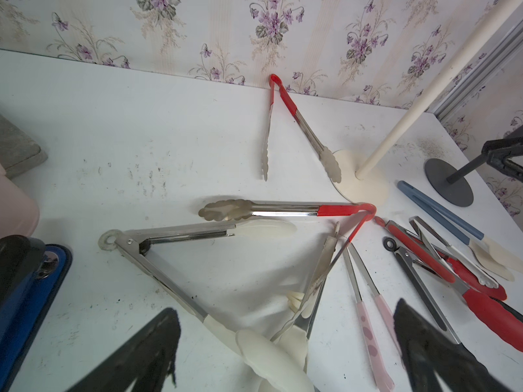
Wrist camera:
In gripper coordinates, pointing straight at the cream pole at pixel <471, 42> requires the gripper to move up.
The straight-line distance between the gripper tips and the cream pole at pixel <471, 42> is 34.2 cm.
